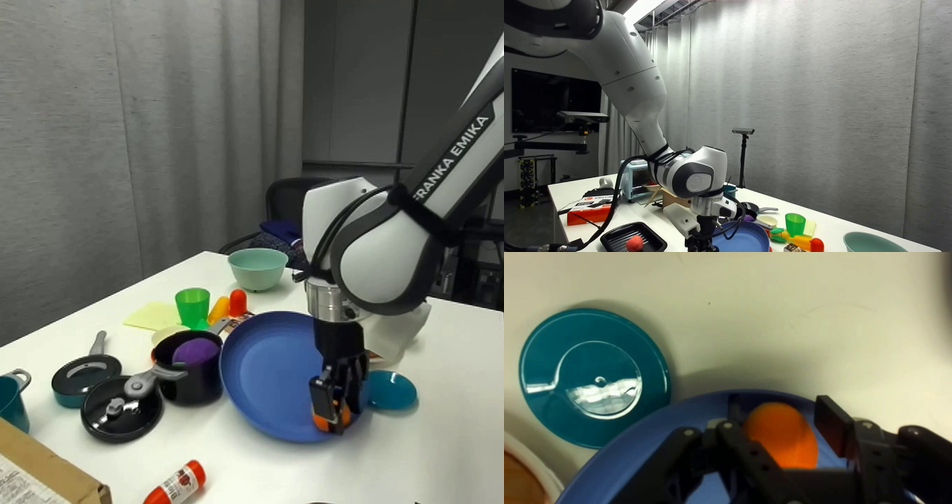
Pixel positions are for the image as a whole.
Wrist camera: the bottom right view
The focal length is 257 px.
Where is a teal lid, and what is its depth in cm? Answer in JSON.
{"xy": [592, 367], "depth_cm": 18.0}
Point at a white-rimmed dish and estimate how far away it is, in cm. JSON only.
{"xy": [539, 469], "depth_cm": 17.8}
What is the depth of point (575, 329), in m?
0.171
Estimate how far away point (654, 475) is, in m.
0.091
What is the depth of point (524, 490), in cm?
16.3
